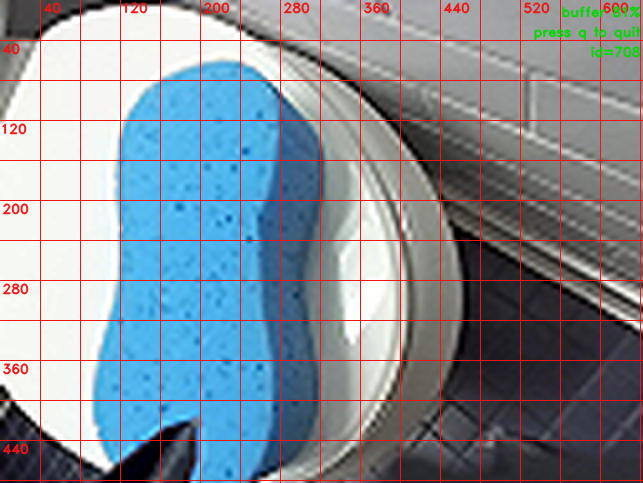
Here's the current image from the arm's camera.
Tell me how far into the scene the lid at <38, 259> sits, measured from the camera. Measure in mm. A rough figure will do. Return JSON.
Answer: {"estimate_mm": 410}
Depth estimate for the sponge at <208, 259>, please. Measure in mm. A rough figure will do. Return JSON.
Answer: {"estimate_mm": 227}
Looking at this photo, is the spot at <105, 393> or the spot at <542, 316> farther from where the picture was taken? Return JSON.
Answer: {"estimate": "spot at <542, 316>"}
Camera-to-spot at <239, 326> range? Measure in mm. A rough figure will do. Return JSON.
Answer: {"estimate_mm": 215}
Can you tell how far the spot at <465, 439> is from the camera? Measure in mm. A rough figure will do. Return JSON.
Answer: {"estimate_mm": 642}
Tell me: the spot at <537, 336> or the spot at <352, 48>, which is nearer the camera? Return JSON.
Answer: {"estimate": "spot at <352, 48>"}
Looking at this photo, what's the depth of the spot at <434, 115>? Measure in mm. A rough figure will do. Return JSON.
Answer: {"estimate_mm": 365}
